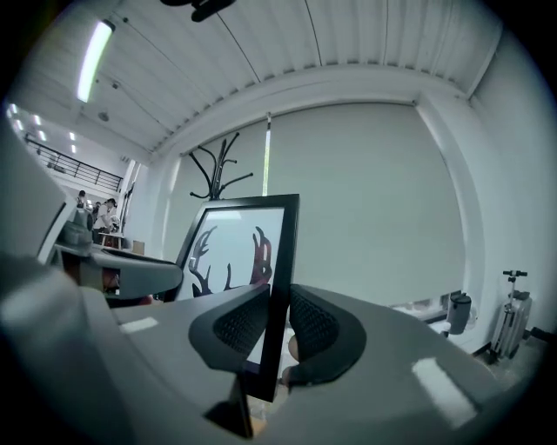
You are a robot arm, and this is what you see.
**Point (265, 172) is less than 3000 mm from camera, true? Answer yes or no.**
Yes

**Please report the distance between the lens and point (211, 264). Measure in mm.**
About 129 mm

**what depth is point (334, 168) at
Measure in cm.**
About 109.7 cm

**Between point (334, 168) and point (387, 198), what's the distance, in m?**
About 0.535 m

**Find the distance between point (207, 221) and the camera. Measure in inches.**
About 6.0 in

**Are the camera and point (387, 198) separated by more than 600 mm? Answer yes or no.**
Yes

